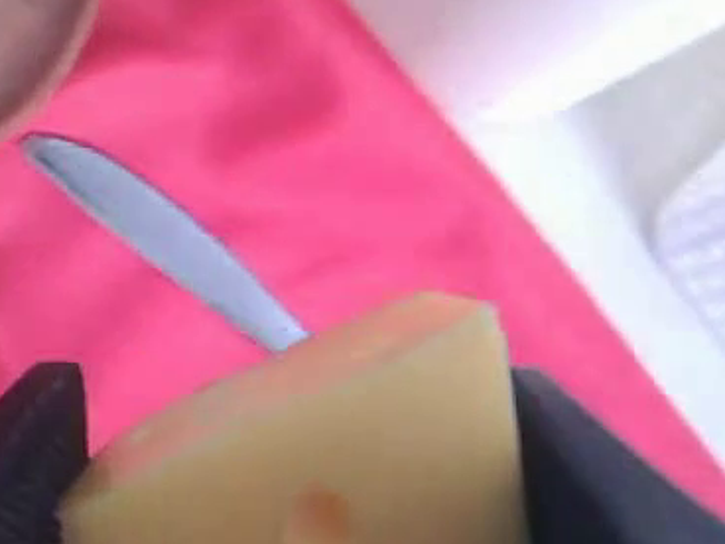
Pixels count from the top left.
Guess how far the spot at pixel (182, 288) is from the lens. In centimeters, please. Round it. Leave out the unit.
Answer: 27
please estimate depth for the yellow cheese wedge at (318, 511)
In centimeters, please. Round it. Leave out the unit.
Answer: 9
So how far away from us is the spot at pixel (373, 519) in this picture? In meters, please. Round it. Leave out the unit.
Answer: 0.08
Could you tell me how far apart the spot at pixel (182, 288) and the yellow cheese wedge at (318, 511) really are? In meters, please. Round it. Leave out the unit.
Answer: 0.19
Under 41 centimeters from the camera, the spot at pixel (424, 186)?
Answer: yes
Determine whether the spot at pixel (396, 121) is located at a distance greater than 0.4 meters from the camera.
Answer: no
